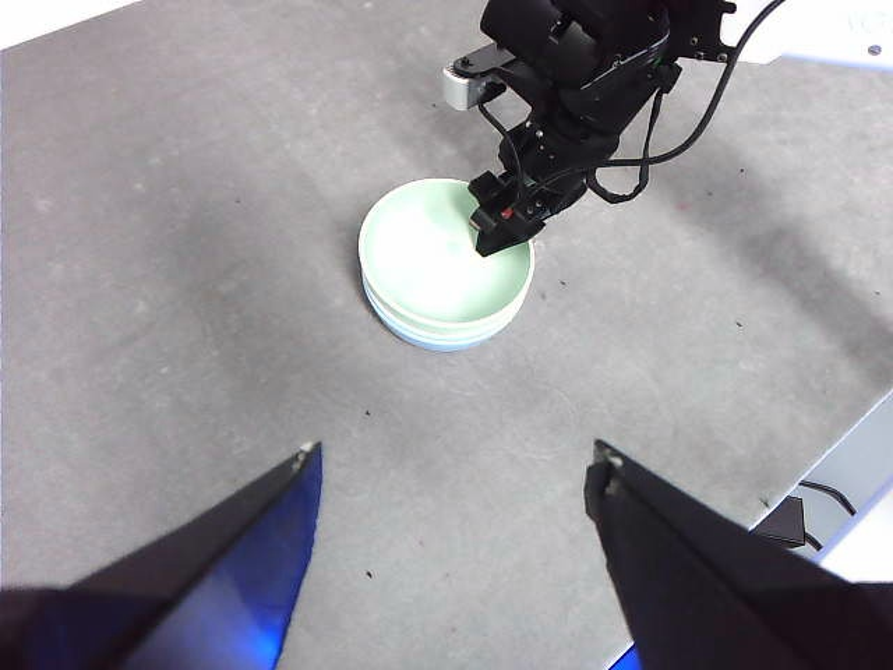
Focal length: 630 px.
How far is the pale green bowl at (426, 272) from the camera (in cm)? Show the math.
Real size ~ 14.7 cm
Edges: (379, 203), (507, 323)
Apparent size = sqrt((507 - 379)**2 + (323 - 203)**2) = 175 px
Distance = focal length * real size / apparent size = 630 * 14.7 / 175 = 52.9 cm
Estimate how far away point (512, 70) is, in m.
0.39
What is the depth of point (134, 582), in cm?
7.8
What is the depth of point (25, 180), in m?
0.57
